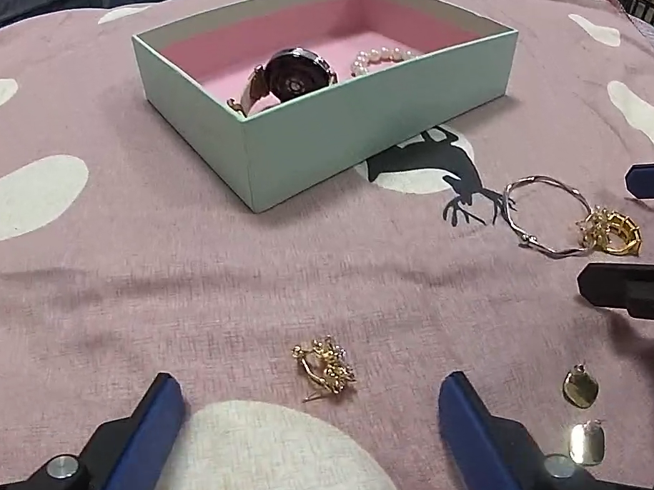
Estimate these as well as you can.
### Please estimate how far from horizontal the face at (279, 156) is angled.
roughly 89 deg

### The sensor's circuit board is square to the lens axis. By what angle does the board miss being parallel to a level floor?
roughly 46 deg

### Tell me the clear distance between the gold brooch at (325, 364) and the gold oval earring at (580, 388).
roughly 7 centimeters

